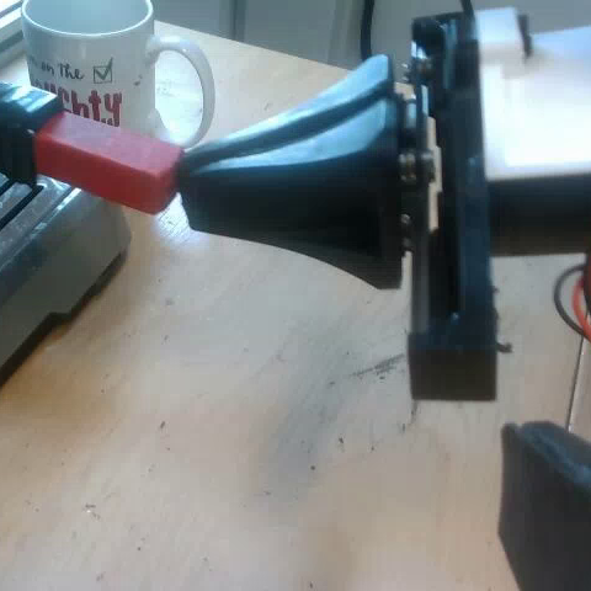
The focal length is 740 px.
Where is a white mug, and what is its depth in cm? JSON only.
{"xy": [92, 49], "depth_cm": 43.9}
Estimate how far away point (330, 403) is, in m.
0.369
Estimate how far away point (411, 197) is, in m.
0.198
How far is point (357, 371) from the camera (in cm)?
38.5
